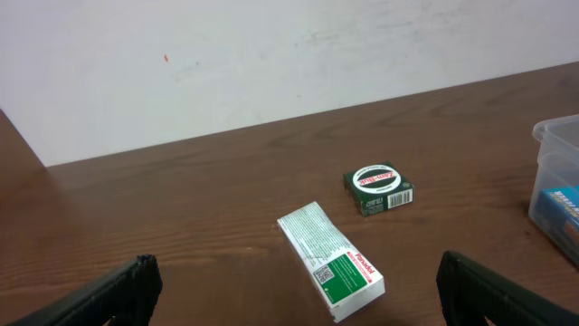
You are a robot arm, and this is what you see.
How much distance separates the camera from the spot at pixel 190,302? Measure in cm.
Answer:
28.7
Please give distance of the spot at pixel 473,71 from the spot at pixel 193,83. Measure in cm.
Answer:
55.2
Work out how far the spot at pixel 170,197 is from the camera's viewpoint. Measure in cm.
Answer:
45.2
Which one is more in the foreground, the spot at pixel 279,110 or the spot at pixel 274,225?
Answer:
spot at pixel 274,225
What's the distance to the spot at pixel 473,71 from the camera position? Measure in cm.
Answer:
57.6
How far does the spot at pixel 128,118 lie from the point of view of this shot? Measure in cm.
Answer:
60.1
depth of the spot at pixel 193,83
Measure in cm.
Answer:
57.0
